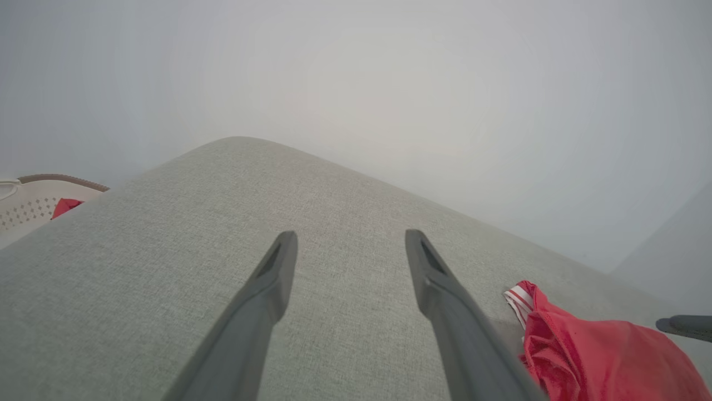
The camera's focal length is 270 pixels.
Input: How far does the point at (x=256, y=84) sit from the point at (x=458, y=62) in centimetres? A rough figure will do. Tell me briefly.
Output: Just about 46 centimeters.
Input: How far does the point at (x=363, y=356) sit from the point at (x=658, y=148) in centimetres? A rough figure will do. Tell me briefly.
Output: Just about 79 centimeters.
Input: How far does the point at (x=632, y=117) sit from the point at (x=419, y=71) in centimetres? A rough figure will do. Tell me briefly.
Output: Just about 46 centimeters.
